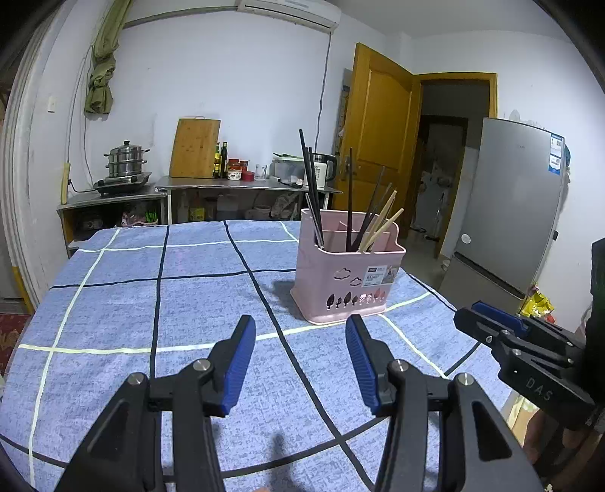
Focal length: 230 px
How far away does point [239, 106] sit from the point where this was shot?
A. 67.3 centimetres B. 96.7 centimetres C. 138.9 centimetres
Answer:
C. 138.9 centimetres
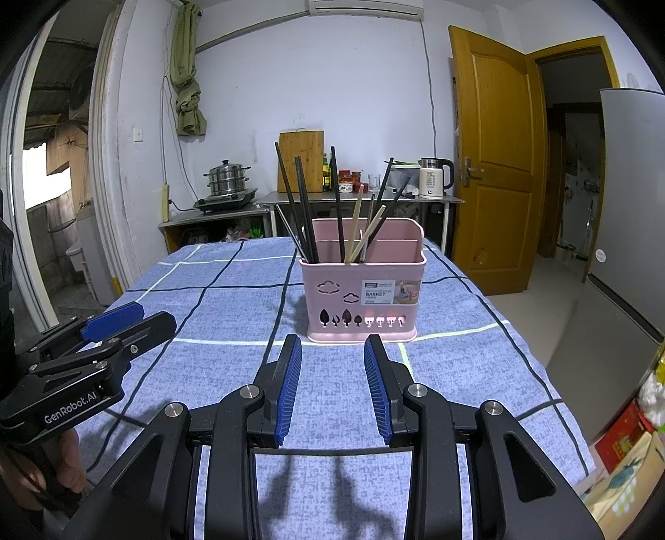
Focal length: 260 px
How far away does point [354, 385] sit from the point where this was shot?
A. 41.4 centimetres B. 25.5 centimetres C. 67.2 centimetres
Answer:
B. 25.5 centimetres
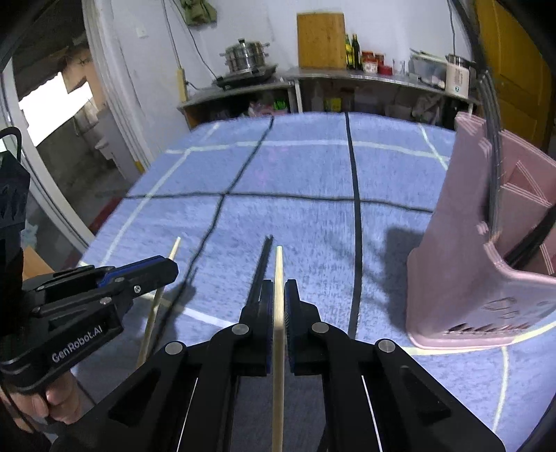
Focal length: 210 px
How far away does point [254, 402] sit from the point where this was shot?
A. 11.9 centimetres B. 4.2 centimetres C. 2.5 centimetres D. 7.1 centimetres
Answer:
A. 11.9 centimetres
